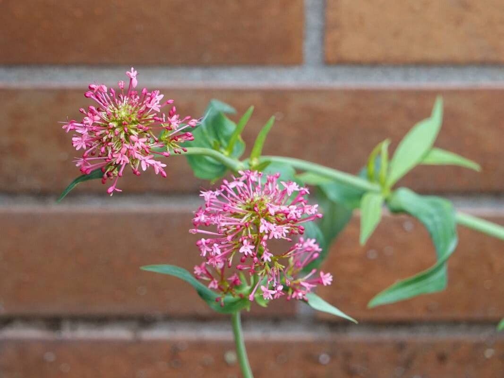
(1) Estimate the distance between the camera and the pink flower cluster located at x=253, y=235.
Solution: ~33.0 centimetres
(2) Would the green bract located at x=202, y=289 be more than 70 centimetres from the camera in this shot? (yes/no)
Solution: no
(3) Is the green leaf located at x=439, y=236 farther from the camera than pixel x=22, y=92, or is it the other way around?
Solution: pixel x=22, y=92
